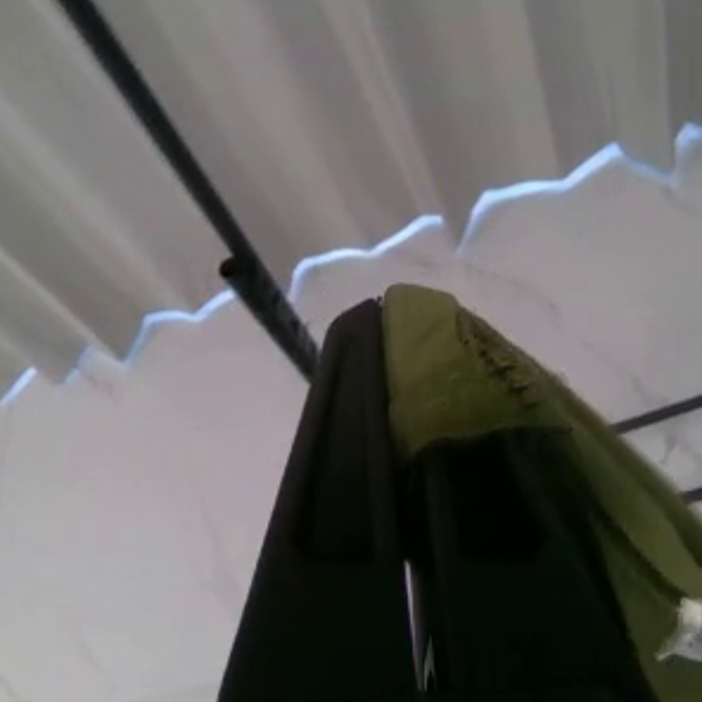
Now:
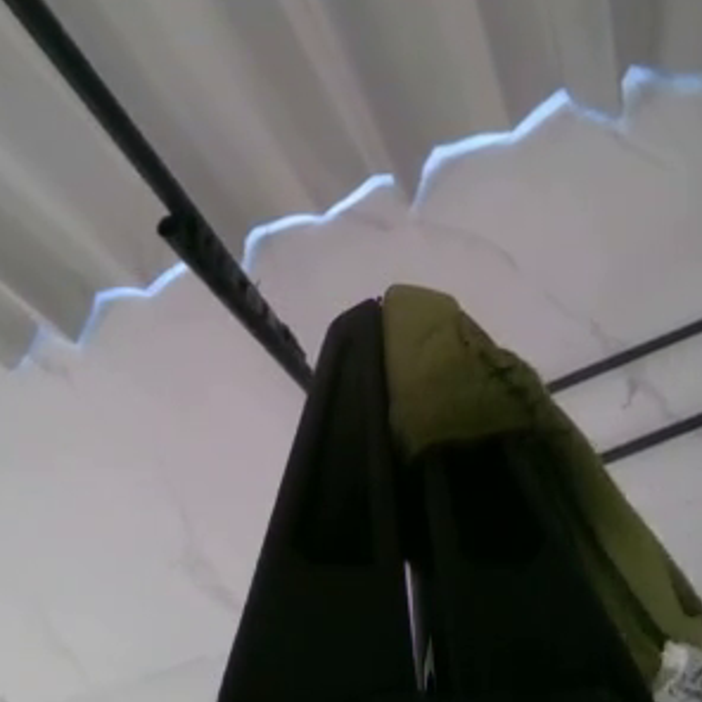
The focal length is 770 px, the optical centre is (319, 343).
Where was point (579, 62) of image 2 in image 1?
[633, 116]
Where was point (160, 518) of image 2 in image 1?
[192, 538]
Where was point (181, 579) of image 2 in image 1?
[209, 601]
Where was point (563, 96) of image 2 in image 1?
[615, 148]
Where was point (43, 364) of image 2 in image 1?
[90, 380]
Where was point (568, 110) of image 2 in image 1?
[619, 162]
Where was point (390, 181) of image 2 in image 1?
[439, 222]
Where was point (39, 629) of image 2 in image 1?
[68, 639]
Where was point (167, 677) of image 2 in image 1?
[190, 696]
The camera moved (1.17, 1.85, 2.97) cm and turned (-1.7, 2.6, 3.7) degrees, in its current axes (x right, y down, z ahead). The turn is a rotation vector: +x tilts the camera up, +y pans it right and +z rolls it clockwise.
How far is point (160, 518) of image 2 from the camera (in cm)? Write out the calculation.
In image 1: (192, 538)
Lens distortion: small
With the camera's turn undone = (192, 538) rotated by (1.7, -2.6, -3.7) degrees = (169, 524)
Parallax in x = 169 − 160 = 9 px, too small to triangulate
Depth ≈ 141.5 cm
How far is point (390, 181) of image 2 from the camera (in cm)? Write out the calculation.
In image 1: (439, 222)
Lens distortion: small
With the camera's turn undone = (439, 222) rotated by (1.7, -2.6, -3.7) degrees = (395, 193)
Parallax in y = 193 − 181 = 12 px
Pixels from centre = 193 − 343 = -150 px
Depth = (focal length × move down − pixels from centre × move ahead) ÷ parallax = (770 × 1.85 − (-150) × 2.97) ÷ 12 = (1424.5 − (-445.5)) ÷ 12 = 1870 ÷ 12 = 155.8 cm
